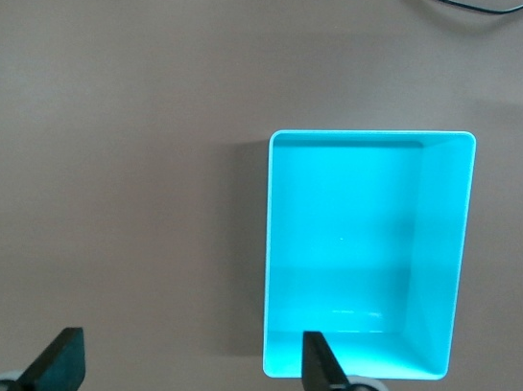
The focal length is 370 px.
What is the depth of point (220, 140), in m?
0.534
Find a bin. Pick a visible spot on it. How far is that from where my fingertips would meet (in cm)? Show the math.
Where the fingertips would meet: pixel (196, 336), depth ≈ 16.4 cm
Bin: pixel (445, 257), depth ≈ 49.1 cm
Ahead = object depth - fingertip depth = 49.1 - 16.4 = 32.7 cm
Right of the fingertips ≈ 31.0 cm
Down from the fingertips ≈ 1.4 cm
Distance = √(ahead² + right² + down²) = √(32.7² + 31.0² + 1.4²) = 45.1 cm
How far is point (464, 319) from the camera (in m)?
0.573
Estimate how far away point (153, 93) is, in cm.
52.5
